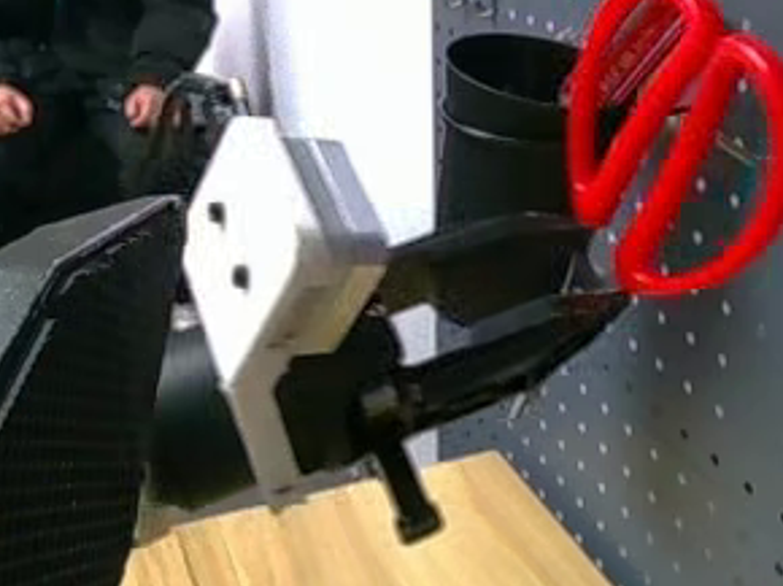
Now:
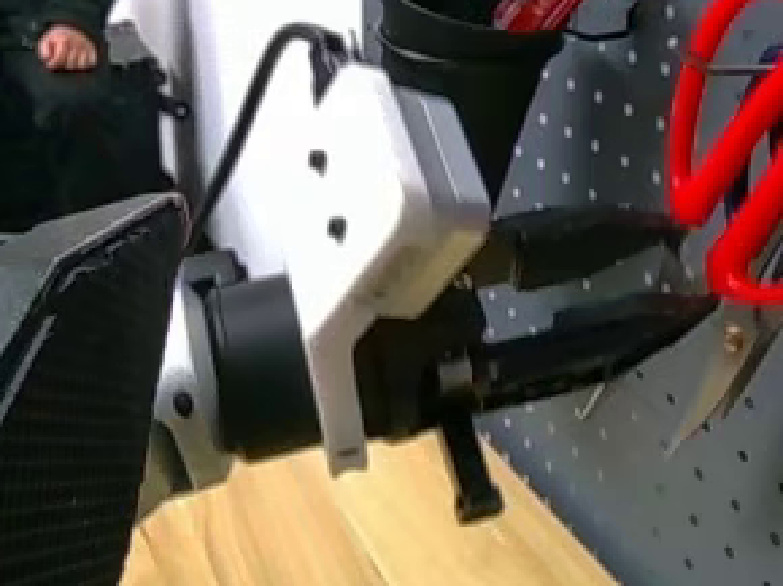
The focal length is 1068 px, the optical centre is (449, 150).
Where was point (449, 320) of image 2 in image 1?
moved
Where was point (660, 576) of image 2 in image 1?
out of view
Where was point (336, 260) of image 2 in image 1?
moved
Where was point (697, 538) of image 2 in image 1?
out of view
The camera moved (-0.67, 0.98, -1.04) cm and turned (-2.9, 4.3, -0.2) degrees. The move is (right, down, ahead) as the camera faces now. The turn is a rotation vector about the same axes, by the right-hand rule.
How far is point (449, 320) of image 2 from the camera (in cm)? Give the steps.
Same point in image 1: it moved, so can't triangulate
Depth by eye ≈ 28.5 cm
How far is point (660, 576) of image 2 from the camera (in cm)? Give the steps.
Same point in image 1: out of view, so can't triangulate
Depth by eye ≈ 50.6 cm
